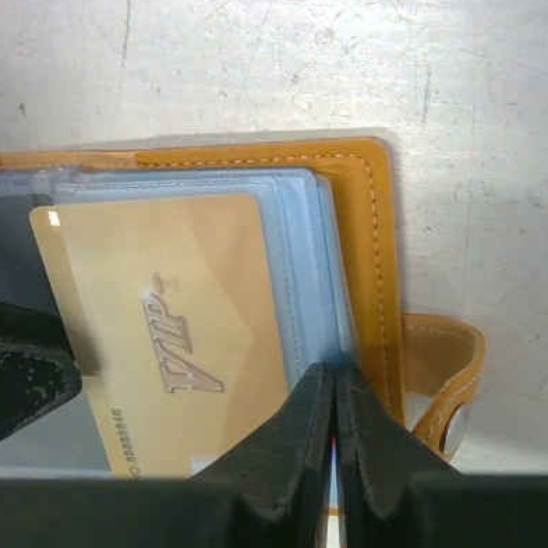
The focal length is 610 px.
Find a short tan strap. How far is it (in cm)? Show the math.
Position in the image: (442, 342)
Opposite edges: (405, 386), (476, 386)
Apparent span = 476 - 405 = 71 px
Actual span ≈ 1.7 cm
Depth = focal length · actual span / apparent span = 610 · 1.7 / 71 = 14.6 cm
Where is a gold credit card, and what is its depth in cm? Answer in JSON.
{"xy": [155, 261], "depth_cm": 14.0}
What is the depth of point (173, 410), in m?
0.158
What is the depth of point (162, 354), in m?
0.151
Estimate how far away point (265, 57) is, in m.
0.127
